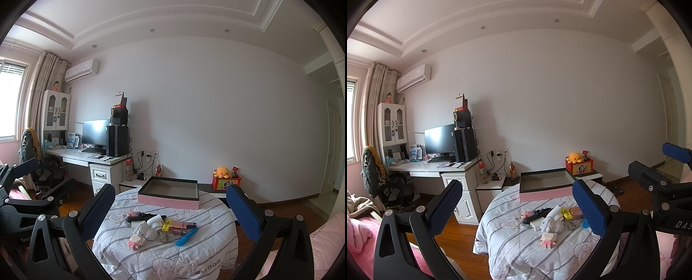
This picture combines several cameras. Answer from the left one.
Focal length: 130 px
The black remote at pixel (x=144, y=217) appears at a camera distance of 424 mm.
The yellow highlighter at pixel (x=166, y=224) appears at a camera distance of 398 mm.
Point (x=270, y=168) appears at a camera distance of 1498 mm.
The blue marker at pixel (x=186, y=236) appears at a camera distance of 343 mm.
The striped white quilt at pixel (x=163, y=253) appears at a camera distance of 282 mm.
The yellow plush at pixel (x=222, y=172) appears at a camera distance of 1425 mm.
